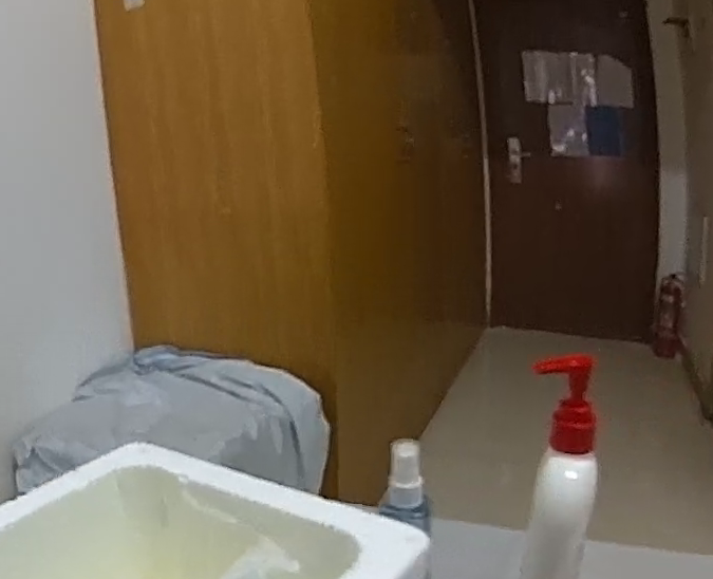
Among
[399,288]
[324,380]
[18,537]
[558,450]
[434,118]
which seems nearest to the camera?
[18,537]

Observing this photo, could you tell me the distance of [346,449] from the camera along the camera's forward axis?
164.8 centimetres

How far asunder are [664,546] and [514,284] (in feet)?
7.572

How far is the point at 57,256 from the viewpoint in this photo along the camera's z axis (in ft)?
4.672

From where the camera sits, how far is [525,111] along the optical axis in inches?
143.78

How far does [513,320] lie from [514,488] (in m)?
1.948

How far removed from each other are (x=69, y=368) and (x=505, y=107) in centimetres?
302.5

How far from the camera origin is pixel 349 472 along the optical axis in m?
1.681

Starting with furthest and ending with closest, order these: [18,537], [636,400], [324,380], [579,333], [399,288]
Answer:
[579,333] → [636,400] → [399,288] → [324,380] → [18,537]

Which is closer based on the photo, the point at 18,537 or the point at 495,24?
the point at 18,537

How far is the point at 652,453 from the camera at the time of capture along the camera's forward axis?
228.5cm

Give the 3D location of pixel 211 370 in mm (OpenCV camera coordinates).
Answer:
(-349, 194, 1529)

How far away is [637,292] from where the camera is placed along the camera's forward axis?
3626 mm

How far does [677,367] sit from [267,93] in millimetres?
2795

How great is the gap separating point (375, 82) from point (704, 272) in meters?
2.071

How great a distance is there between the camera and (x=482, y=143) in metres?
3.726

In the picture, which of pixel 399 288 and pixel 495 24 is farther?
pixel 495 24

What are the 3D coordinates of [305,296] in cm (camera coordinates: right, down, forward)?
(-11.8, 1.6, 151.1)

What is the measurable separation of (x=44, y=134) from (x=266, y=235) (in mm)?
580

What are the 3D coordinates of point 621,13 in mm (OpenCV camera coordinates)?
(1614, -1636, 3323)

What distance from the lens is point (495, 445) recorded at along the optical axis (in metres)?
2.377

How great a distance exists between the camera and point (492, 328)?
3913mm

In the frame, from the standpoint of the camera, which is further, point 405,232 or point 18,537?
point 405,232
